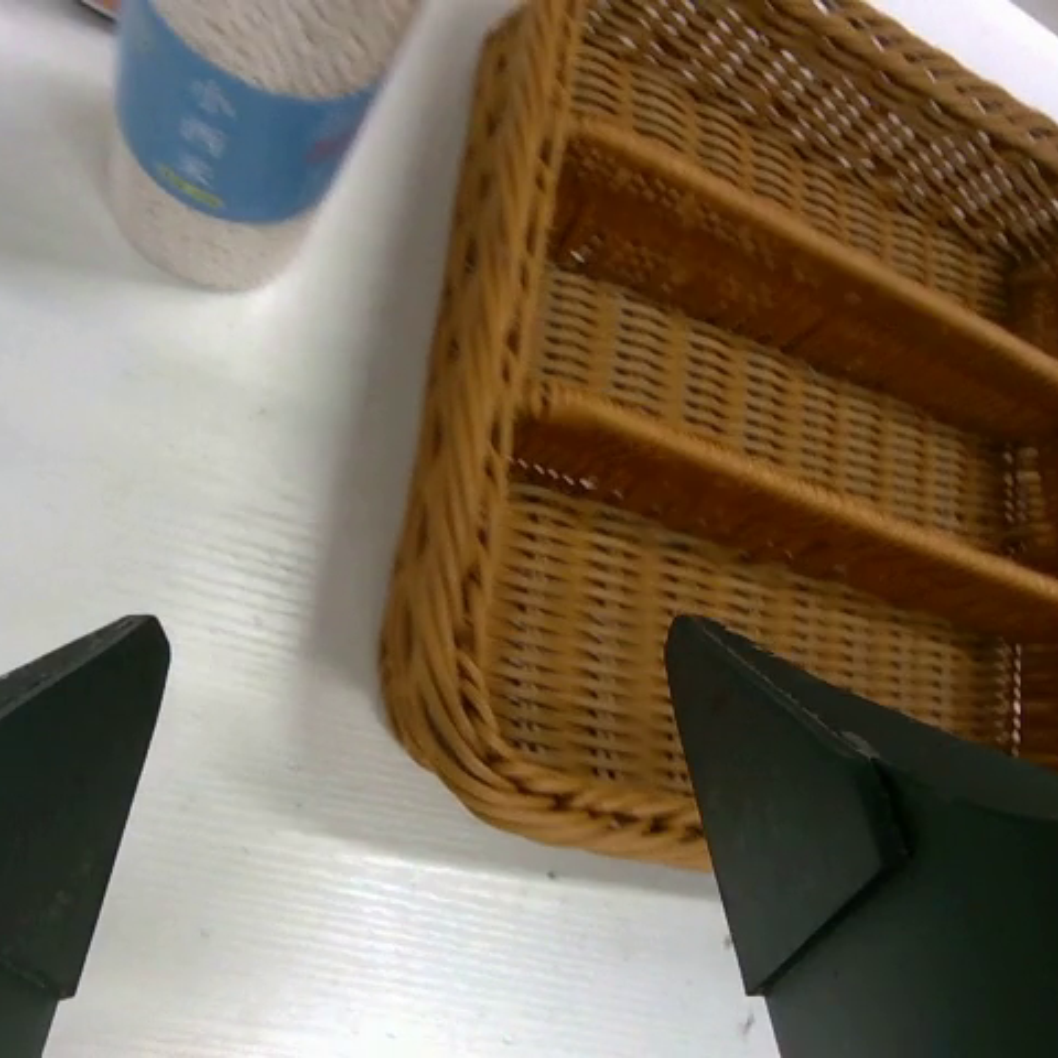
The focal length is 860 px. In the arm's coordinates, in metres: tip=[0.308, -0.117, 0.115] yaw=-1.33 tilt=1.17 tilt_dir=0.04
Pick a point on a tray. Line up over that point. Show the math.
Tray: at (787, 441)
Where the gripper would land: (275, 681)
Offset right in the image ≈ 0.187 m
Offset up in the image ≈ 0.093 m
Image right, in the arm's axes = (cos(yaw), sin(yaw)) = (cos(-1.33), sin(-1.33)) = (0.238, -0.971)
Image up, in the arm's axes = (-sin(yaw), cos(yaw)) = (0.971, 0.238)
Move = offset right × image right + offset up × image up = 0.187 × (0.238, -0.971) + 0.093 × (0.971, 0.238) = (0.135, -0.159) m
New position = tip + move = (0.308, -0.117) + (0.135, -0.159) = (0.443, -0.276) m
Length of the move = √(0.135² + (-0.159)²) = 0.209 m
Lined up to begin with (within 0.02 m)? 0.209 ≥ 0.02, so no
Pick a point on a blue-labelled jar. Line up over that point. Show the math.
Blue-labelled jar: at (247, 133)
Where the gripper would land: (275, 681)
Offset right in the image ≈ -0.029 m
Offset up in the image ≈ 0.112 m
Image right, in the arm's axes = (cos(yaw), sin(yaw)) = (cos(-1.33), sin(-1.33)) = (0.238, -0.971)
Image up, in the arm's axes = (-sin(yaw), cos(yaw)) = (0.971, 0.238)
Move = offset right × image right + offset up × image up = -0.029 × (0.238, -0.971) + 0.112 × (0.971, 0.238) = (0.102, 0.055) m
New position = tip + move = (0.308, -0.117) + (0.102, 0.055) = (0.410, -0.062) m
Length of the move = √(0.102² + 0.055²) = 0.116 m
Lined up to begin with (within 0.02 m)? 0.116 ≥ 0.02, so no
